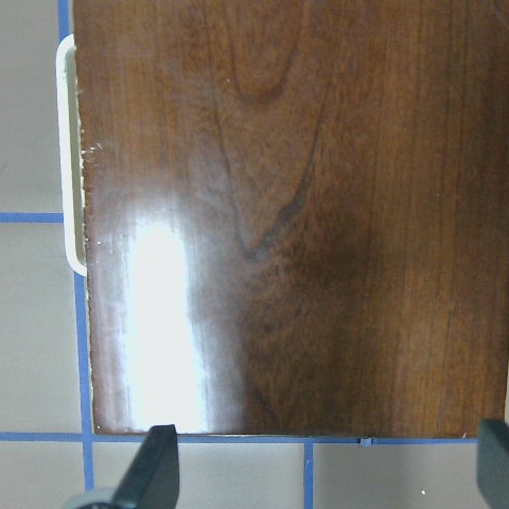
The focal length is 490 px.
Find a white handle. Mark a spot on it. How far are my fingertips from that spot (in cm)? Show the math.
Where the fingertips would meet: pixel (324, 432), depth ≈ 16.0 cm
White handle: pixel (67, 110), depth ≈ 36.2 cm
Ahead = object depth - fingertip depth = 36.2 - 16.0 = 20.2 cm
Right of the fingertips ≈ -17.3 cm
Down from the fingertips ≈ -16.5 cm
Distance = sqrt(ahead^2 + right^2 + down^2) = sqrt(20.2^2 + (-17.3)^2 + (-16.5)^2) = 31.3 cm
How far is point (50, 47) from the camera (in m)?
0.480
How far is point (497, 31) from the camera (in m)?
0.281
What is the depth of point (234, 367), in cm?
30.5
